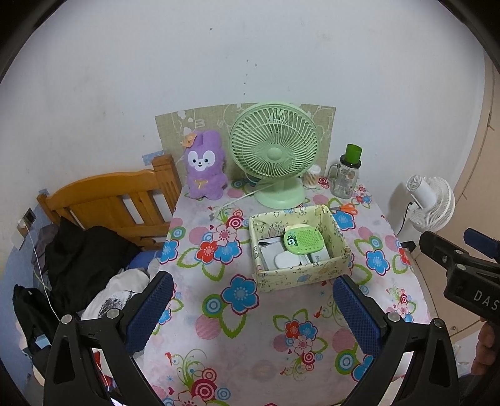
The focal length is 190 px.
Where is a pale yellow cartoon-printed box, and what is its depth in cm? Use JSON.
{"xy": [266, 224], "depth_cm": 45.7}
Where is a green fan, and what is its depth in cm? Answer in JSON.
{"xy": [273, 138], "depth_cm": 38.5}
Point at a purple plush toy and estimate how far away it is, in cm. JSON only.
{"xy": [203, 158], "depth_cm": 55.8}
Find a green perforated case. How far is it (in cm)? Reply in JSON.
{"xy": [302, 240], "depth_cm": 41.7}
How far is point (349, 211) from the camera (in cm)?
57.3
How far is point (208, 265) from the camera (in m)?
0.460
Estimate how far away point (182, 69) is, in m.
0.411
